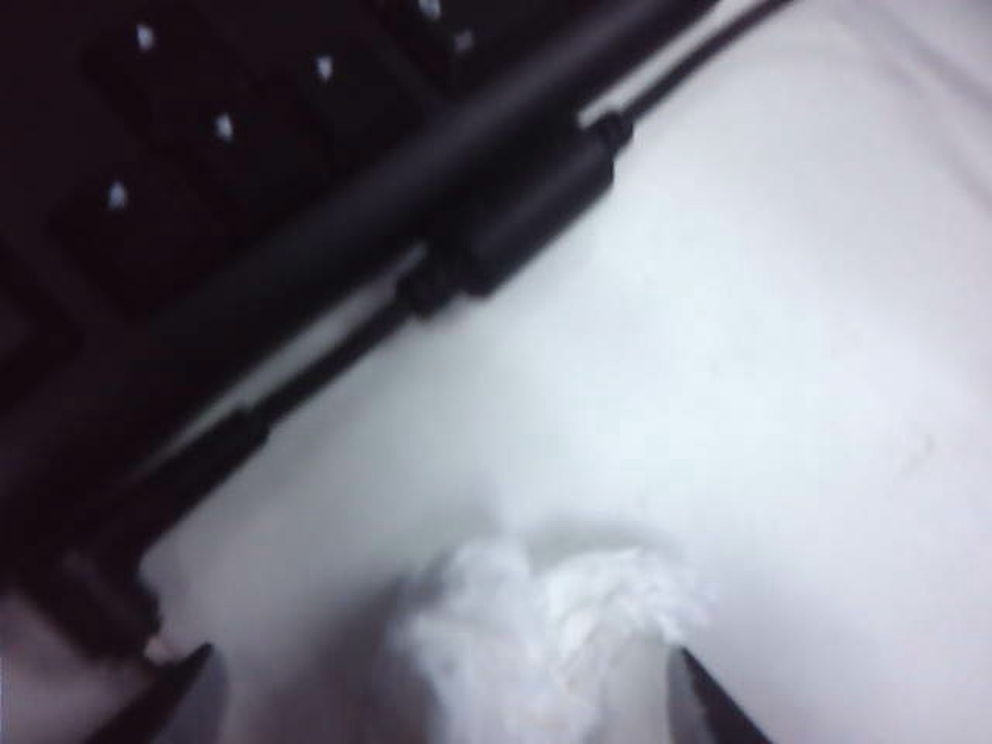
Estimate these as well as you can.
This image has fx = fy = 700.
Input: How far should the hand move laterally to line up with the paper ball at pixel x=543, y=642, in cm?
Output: right: 1.4 centimeters
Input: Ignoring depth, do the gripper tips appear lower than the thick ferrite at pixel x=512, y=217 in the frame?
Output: yes
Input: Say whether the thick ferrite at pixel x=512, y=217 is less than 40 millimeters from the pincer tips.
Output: no
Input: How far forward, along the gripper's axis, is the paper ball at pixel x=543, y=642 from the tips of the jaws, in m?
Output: 0.007 meters
